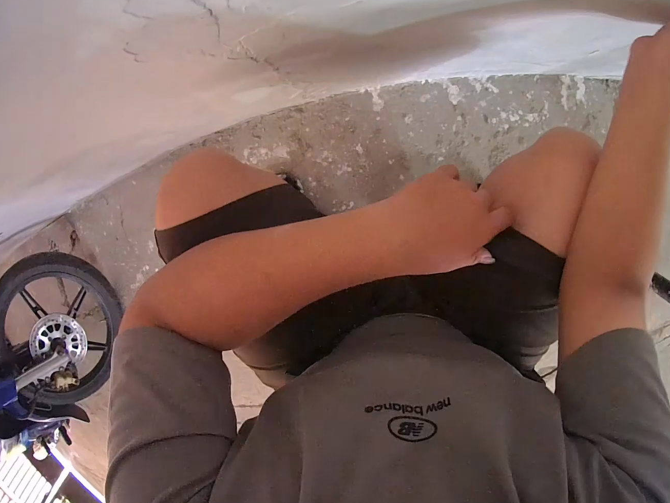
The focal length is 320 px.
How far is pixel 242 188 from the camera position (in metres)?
0.28

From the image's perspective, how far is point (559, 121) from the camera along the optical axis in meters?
0.55

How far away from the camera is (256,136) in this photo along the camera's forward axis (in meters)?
0.64

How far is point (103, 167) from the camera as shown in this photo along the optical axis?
24.33 inches

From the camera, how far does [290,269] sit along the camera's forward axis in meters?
0.23

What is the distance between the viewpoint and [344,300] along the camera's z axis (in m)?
0.42

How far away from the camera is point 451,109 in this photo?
57.9 cm

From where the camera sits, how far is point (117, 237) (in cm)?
76.4
